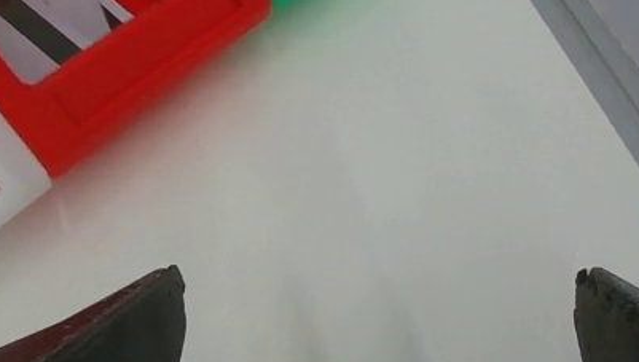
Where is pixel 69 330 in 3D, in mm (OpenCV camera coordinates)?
(-38, 23, 109)

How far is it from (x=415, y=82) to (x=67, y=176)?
0.522 ft

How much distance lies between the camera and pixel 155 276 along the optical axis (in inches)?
5.41

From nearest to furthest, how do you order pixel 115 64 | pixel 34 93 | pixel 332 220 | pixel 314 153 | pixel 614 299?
pixel 614 299 < pixel 34 93 < pixel 115 64 < pixel 332 220 < pixel 314 153

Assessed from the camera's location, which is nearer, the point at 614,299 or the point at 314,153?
the point at 614,299

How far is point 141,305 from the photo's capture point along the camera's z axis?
126 millimetres

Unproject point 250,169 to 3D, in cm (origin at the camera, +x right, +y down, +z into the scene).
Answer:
(-2.7, -0.4, 28.7)

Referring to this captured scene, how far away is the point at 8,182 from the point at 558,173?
0.22m

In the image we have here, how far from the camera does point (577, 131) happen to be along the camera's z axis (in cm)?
32.2

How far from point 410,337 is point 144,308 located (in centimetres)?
14.3

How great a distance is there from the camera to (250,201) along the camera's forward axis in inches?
10.94

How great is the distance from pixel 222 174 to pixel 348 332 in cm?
8.4

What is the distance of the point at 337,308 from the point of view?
25.3 cm

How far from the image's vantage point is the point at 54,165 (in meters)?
0.24

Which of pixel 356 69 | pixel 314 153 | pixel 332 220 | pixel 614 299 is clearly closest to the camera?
pixel 614 299

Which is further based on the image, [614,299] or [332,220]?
[332,220]

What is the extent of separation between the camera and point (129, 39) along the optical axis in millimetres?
258

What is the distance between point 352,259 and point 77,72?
4.68 inches

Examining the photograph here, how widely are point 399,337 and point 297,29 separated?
166 mm

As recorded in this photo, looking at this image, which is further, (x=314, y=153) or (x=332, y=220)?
(x=314, y=153)

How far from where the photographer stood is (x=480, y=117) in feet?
1.05

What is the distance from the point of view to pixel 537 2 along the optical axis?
0.40 metres

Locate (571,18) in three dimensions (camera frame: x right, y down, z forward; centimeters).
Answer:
(15.1, -9.7, 40.2)
